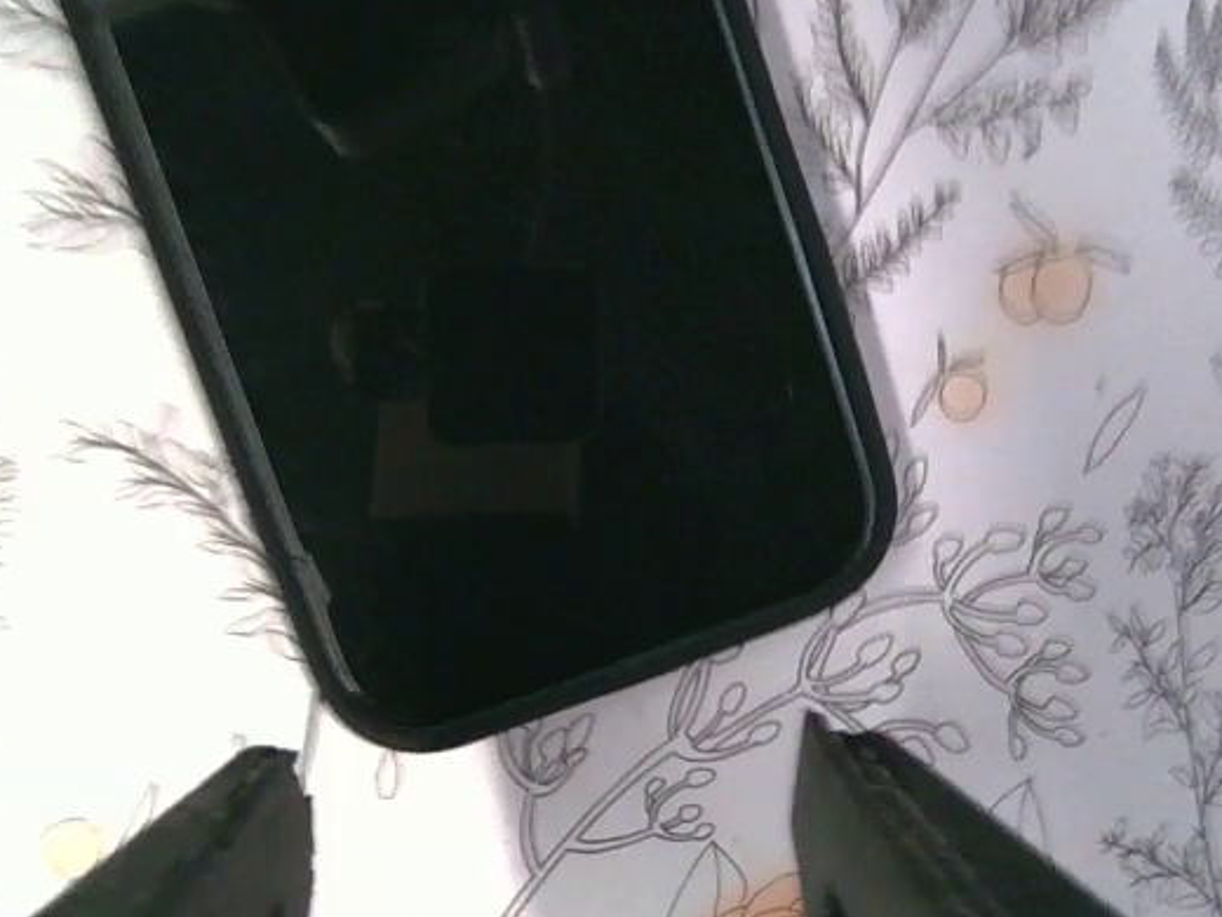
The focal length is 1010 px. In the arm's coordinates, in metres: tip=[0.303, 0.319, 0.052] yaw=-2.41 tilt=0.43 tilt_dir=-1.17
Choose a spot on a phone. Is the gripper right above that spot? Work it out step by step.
Phone: pixel (487, 238)
Where the gripper would land: (534, 684)
Gap right in the picture ≈ -0.006 m
Gap up in the picture ≈ 0.058 m
Picture right, in the arm's axes = (cos(yaw), sin(yaw)) = (cos(-2.41), sin(-2.41)) = (-0.744, -0.668)
Picture up, in the arm's axes = (-sin(yaw), cos(yaw)) = (0.668, -0.744)
Move = gap right * picture right + gap up * picture up = -0.006 * (-0.744, -0.668) + 0.058 * (0.668, -0.744) = (0.043, -0.039) m
Target = tip + move = (0.303, 0.319) + (0.043, -0.039) = (0.346, 0.280) m
Length of the move = sqrt(0.043^2 + (-0.039)^2) = 0.058 m
Lined up (within 0.02 m)? 0.058 >= 0.02, so no
